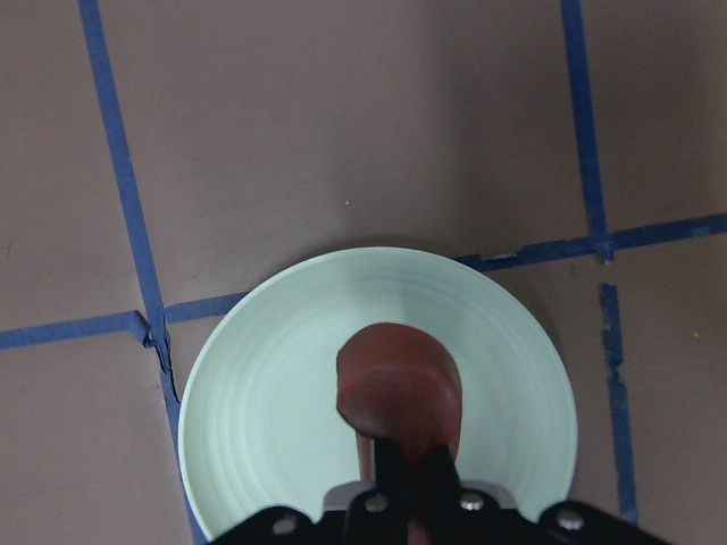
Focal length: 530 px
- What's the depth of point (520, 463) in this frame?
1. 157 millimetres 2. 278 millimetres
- 2.
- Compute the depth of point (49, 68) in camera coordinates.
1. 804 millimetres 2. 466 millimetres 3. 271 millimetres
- 3.
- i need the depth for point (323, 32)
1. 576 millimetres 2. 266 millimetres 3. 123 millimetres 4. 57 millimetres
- 2.
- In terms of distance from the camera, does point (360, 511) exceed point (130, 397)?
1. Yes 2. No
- 2.
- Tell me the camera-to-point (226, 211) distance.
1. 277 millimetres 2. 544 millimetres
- 1.
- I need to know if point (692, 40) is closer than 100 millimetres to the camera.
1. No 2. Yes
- 1.
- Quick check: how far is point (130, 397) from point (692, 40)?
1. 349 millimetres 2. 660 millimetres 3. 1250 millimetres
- 1.
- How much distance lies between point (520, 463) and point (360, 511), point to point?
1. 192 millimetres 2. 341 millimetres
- 1.
